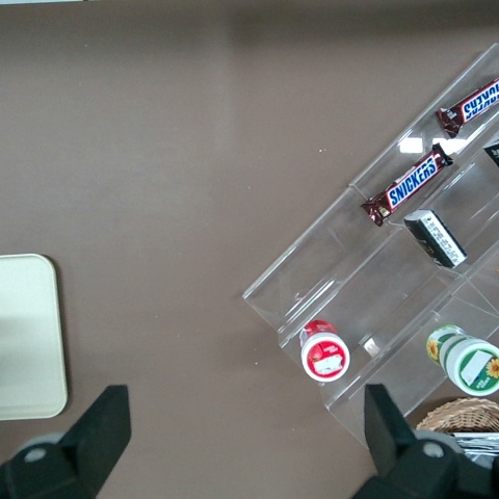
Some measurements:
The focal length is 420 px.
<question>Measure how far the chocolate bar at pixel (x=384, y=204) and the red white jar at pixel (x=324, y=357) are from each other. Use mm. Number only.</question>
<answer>225</answer>
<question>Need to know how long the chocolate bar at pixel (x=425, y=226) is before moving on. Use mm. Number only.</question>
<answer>74</answer>
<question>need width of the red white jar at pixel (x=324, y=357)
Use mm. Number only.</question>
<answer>46</answer>
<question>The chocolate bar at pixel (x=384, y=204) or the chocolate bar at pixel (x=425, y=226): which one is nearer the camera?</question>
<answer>chocolate bar at pixel (x=425, y=226)</answer>
